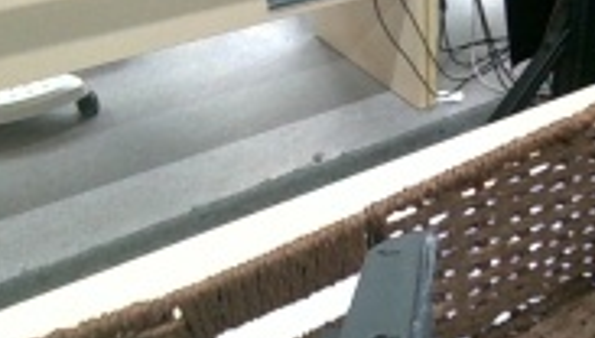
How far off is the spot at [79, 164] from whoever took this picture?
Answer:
The spot at [79, 164] sits about 1.779 m away.
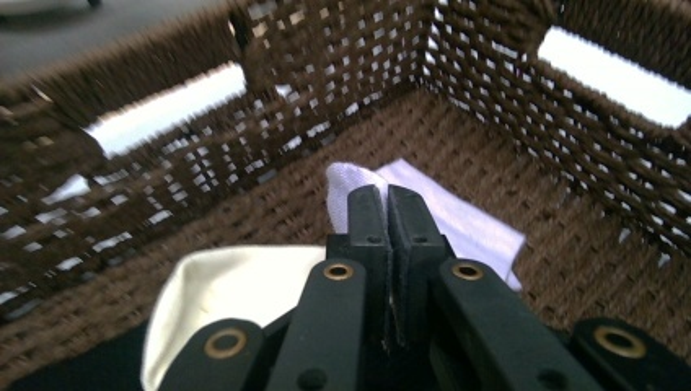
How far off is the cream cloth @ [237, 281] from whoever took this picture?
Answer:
The cream cloth @ [237, 281] sits about 0.180 m away.
